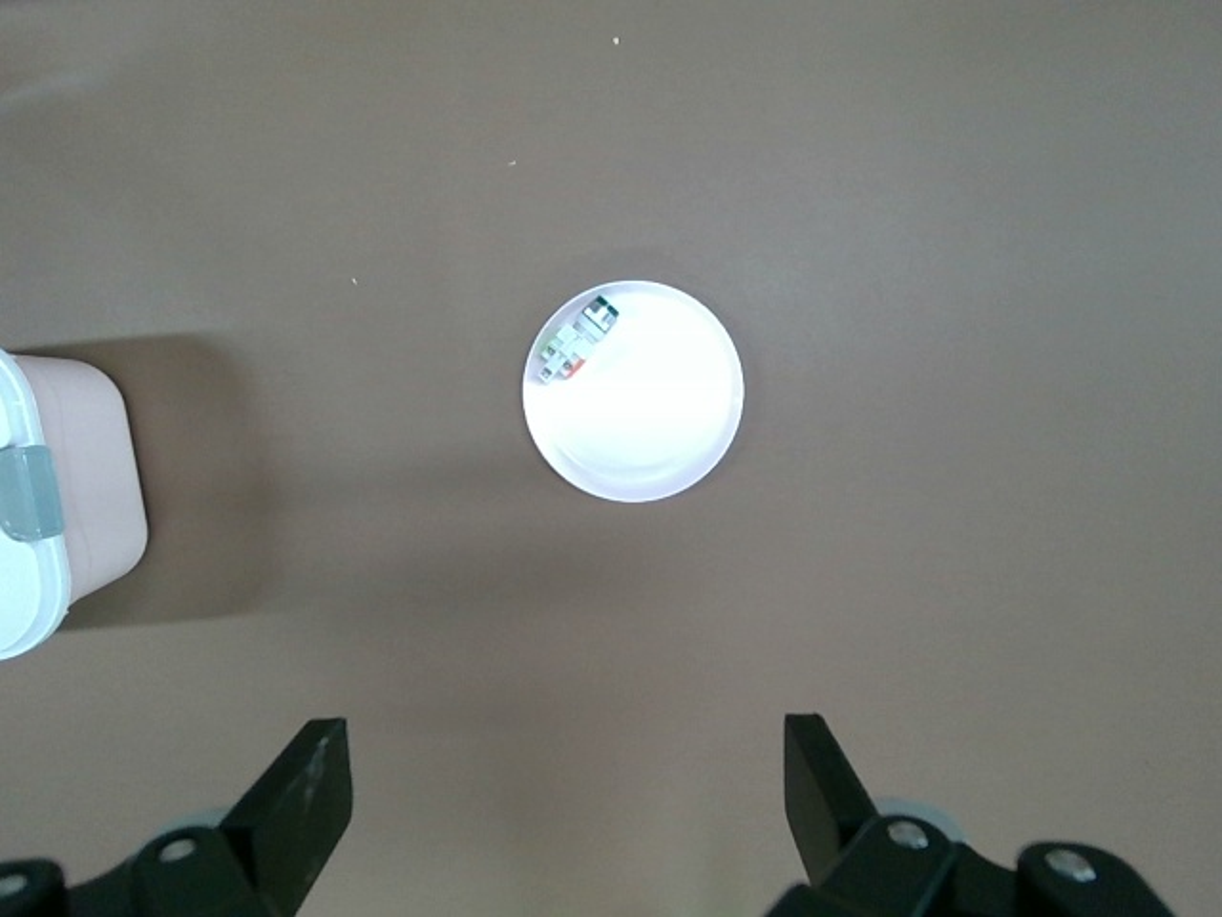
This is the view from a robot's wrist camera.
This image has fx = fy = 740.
<question>Can you tell whether the pink plate is broader than 3 inches?</question>
<answer>Yes.</answer>
<question>If I drew a straight line from the pink plate at (650, 409) to the box at (58, 497), how long would it be (inches)? No need to be exact. Spell it out.</question>
<answer>Seventeen inches.</answer>
<question>For this image, determine the depth of the box. Measure in inches. No need to be exact. Spell it out.</question>
<answer>Twenty inches.</answer>
<question>Estimate the distance from the camera to the pink plate. Measure in inches. No need to be exact. Spell it out.</question>
<answer>Twenty-five inches.</answer>
